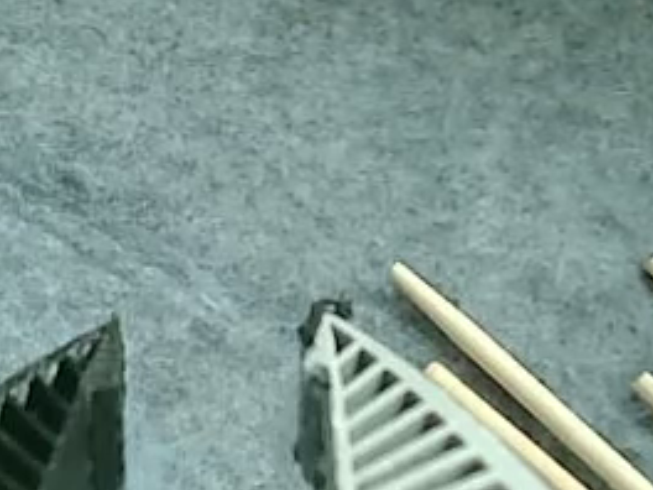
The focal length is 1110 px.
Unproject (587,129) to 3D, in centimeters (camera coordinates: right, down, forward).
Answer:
(5.9, -2.7, 26.7)

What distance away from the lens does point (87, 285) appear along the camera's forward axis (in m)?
0.228

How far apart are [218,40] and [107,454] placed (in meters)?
0.151

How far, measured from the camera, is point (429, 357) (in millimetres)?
235

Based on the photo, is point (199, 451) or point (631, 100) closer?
point (199, 451)

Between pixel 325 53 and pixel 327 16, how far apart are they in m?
0.011

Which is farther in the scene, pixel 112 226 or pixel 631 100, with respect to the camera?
pixel 631 100

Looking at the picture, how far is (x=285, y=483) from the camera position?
21.8cm

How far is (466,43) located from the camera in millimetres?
272

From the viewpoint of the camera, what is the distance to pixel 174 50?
257mm

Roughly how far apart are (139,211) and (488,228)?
7.6 centimetres

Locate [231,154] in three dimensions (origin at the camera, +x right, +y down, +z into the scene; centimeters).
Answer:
(-2.1, -2.0, 24.8)

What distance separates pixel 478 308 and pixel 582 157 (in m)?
0.047

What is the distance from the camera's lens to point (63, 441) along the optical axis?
4.45 inches

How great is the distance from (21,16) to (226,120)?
2.17 inches

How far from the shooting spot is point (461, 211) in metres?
0.252

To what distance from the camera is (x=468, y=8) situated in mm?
277

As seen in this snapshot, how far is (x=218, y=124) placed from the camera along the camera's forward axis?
0.250m

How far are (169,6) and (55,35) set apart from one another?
28mm

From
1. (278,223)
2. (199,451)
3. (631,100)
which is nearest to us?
(199,451)

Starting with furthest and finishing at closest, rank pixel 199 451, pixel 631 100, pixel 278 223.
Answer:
pixel 631 100
pixel 278 223
pixel 199 451

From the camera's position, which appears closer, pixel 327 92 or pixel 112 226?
pixel 112 226

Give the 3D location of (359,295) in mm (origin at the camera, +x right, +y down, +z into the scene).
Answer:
(7, 11, 239)
